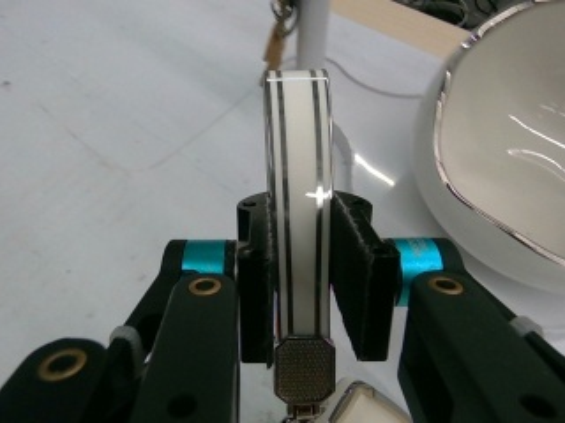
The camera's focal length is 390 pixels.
Prompt: Which lies at a shorter distance from the camera: the spot at pixel (140,111) or the metal clasp at (299,371)? Answer in JSON.
Response: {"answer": "metal clasp at (299,371)"}

Prompt: Give an estimate of the distance between the bowl at (532,159) and the spot at pixel (421,378). Give it in centimeters. Answer in JSON.
Response: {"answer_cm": 19.7}

Prompt: Can you tell me which is farther away, the bowl at (532,159) or the spot at pixel (421,378)? Answer in JSON.
Response: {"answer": "bowl at (532,159)"}

Prompt: By how much does the camera's distance to the spot at pixel (78,80) exceed its distance to the spot at pixel (83,251)? Give it in centimeters. Answer in JSON.
Response: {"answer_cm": 8.1}

Prompt: Range to the spot at pixel (482,270)? Give it in centimeters. Answer in JSON.
Response: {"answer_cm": 20.5}

Prompt: So how far away from us is the spot at pixel (557,60) in this picture? Give it in centimeters. Answer in JSON.
Response: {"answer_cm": 18.9}

